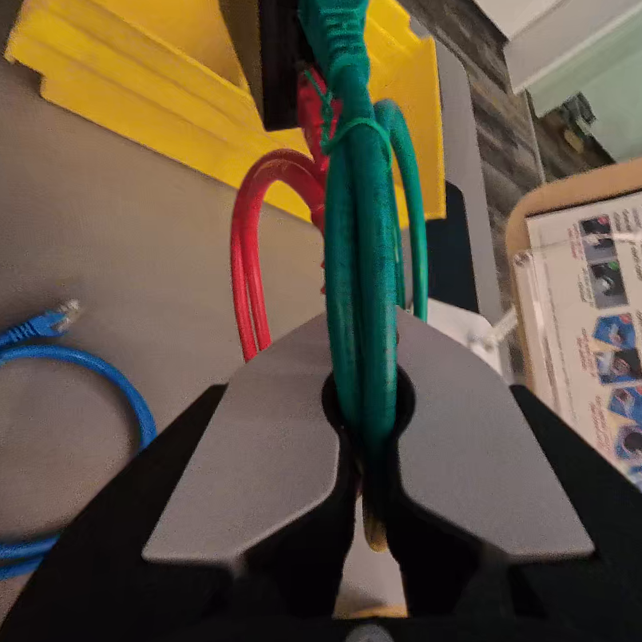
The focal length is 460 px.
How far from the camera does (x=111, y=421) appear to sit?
28.7cm

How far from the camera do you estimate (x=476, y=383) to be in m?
0.092

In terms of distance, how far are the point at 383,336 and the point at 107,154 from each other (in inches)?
12.44

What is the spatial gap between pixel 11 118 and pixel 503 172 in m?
2.700

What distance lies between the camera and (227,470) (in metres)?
0.079

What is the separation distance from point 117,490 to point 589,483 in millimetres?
76

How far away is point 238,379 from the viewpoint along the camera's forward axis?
10.0 centimetres

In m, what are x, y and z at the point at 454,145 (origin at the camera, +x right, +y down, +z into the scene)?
(0.203, -0.254, 0.665)

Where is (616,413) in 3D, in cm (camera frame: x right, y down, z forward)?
(22.6, 7.2, 32.0)

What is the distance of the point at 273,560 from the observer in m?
0.067

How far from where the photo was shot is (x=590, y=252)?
1.186 feet

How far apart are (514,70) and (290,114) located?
366.9cm

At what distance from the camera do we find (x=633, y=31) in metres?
2.769

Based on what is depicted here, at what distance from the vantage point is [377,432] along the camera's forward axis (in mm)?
85
